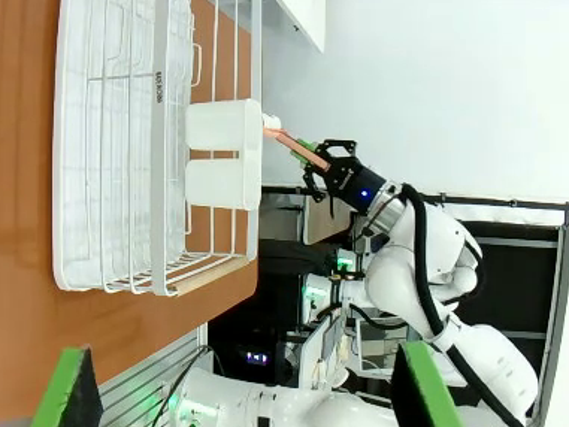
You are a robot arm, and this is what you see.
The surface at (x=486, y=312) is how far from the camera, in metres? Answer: 3.42 meters
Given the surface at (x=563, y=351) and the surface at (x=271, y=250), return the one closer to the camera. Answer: the surface at (x=271, y=250)
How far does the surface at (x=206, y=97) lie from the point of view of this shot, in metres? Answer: 0.93 meters
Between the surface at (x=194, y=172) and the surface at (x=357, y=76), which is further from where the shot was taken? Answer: the surface at (x=357, y=76)
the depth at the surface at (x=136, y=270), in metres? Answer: 0.72 meters
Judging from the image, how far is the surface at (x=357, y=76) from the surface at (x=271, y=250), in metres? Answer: 0.74 meters
